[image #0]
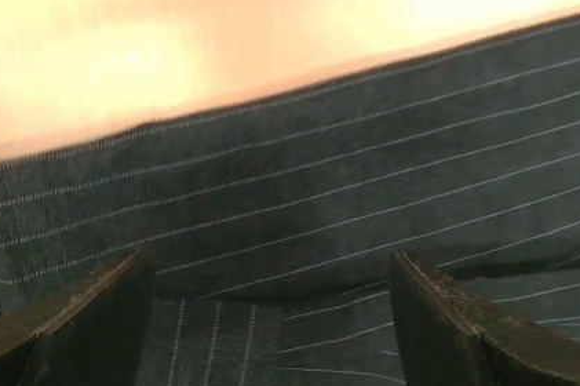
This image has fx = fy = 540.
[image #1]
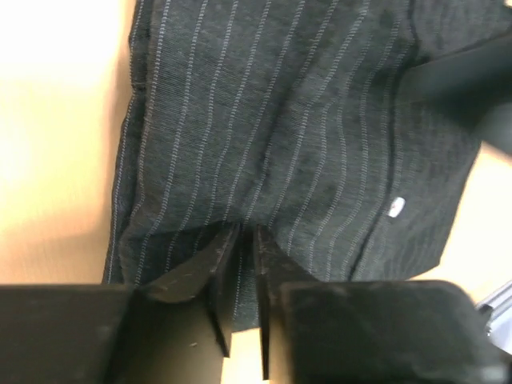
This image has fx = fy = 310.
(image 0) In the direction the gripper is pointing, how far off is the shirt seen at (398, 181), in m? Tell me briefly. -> The shirt seen at (398, 181): 0.034m.
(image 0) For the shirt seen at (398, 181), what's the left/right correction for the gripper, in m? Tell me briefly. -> Best guess: 0.041m right.
